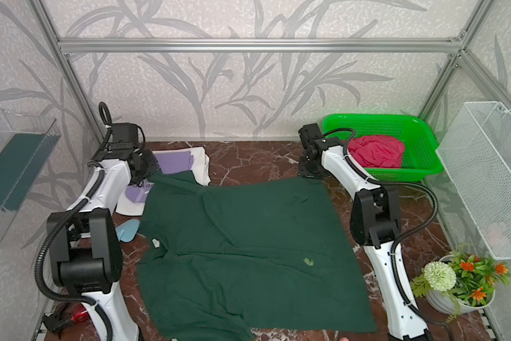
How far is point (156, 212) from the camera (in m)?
1.013
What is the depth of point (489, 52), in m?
0.902
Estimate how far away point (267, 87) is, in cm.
111.8
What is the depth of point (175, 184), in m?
0.995
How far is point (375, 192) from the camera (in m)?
0.717
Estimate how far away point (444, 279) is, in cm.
73.4
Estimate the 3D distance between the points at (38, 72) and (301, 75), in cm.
79.2
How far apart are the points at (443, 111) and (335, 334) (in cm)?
81.1
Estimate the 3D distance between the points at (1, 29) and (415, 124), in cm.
128.3
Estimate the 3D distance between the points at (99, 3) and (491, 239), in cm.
116.2
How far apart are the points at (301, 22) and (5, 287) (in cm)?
104.5
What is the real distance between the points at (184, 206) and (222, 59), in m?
0.480
